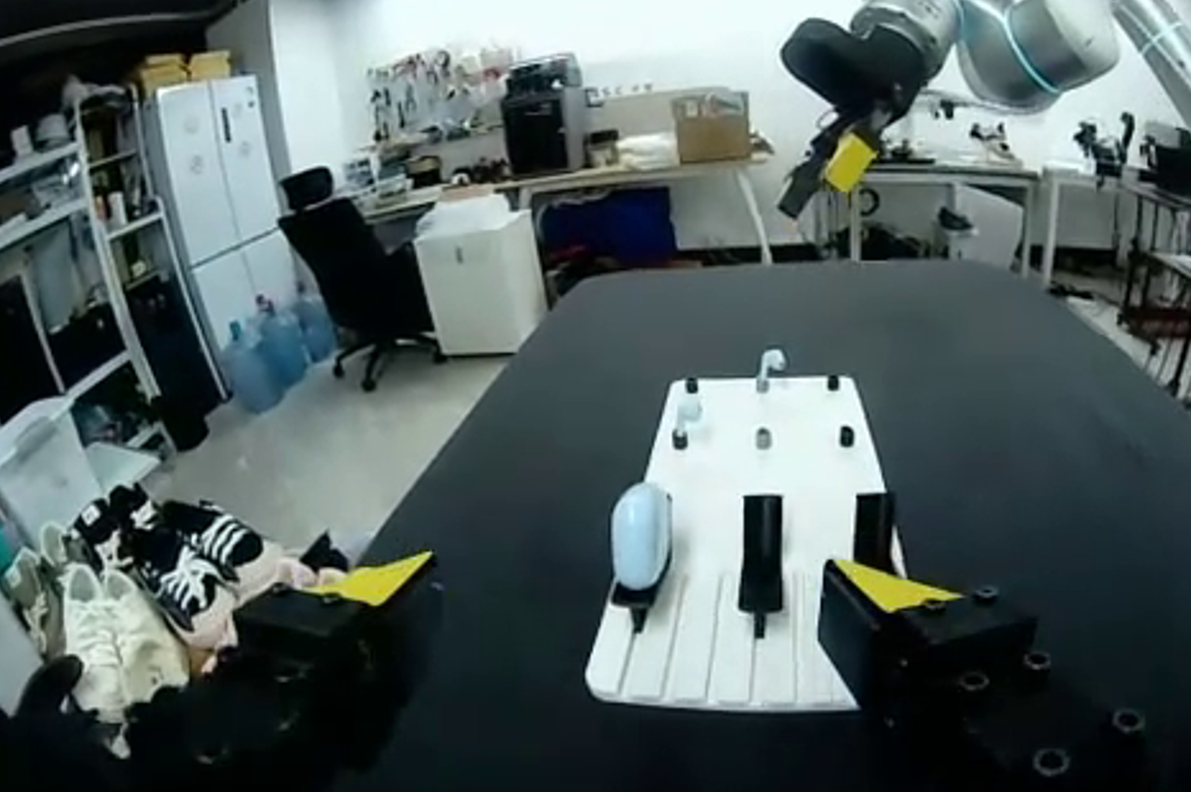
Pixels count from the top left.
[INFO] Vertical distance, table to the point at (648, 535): 53 millimetres
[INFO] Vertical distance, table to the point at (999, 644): 170 millimetres
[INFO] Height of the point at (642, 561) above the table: 45 millimetres
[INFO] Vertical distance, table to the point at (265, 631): 181 millimetres
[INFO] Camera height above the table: 237 millimetres
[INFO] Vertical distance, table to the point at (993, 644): 170 millimetres
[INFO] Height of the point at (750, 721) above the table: 0 millimetres
